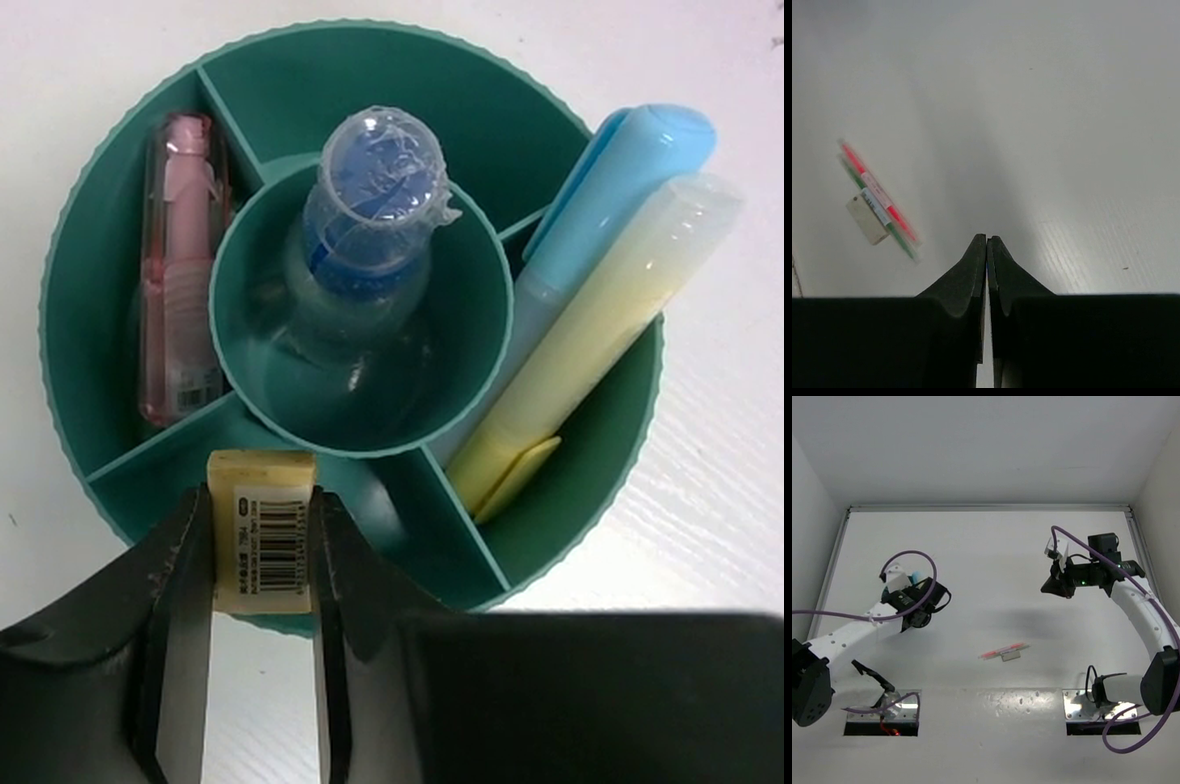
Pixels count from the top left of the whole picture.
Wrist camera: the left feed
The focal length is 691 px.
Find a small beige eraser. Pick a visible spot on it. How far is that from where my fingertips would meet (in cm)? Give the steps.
Where the fingertips would meet: pixel (263, 509), depth ≈ 14.9 cm
Small beige eraser: pixel (260, 551), depth ≈ 13.8 cm
Forward = object depth - fingertip depth = 13.8 - 14.9 = -1.1 cm
Right of the fingertips ≈ 0.0 cm
Down from the fingertips ≈ 0.7 cm
Distance = √(forward² + right² + down²) = √((-1.1)² + 0.0² + 0.7²) = 1.3 cm
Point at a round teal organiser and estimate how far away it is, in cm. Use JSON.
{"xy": [614, 439], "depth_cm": 16.8}
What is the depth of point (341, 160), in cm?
9.7
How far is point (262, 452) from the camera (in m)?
0.140
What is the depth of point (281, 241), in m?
0.147
